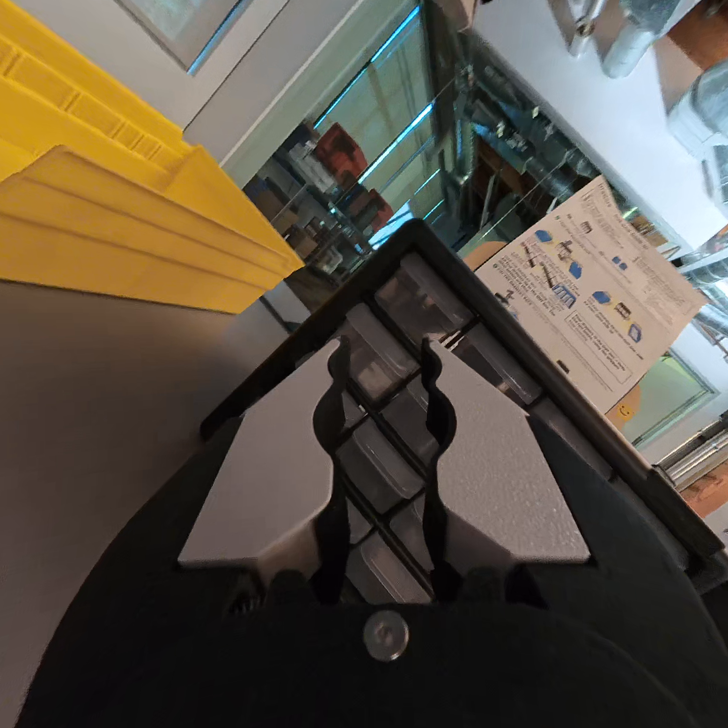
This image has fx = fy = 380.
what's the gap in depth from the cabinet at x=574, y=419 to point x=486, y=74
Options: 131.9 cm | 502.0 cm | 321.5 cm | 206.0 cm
321.5 cm
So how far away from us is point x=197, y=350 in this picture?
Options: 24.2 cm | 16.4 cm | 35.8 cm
35.8 cm
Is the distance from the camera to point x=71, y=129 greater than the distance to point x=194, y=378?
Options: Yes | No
Yes
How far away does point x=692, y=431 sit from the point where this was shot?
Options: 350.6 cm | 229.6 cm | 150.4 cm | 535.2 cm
350.6 cm
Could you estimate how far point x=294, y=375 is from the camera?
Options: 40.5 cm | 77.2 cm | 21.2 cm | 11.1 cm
11.1 cm
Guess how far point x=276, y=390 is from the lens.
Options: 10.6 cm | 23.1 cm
10.6 cm
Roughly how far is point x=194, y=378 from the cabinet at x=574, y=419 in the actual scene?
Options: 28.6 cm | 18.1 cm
28.6 cm
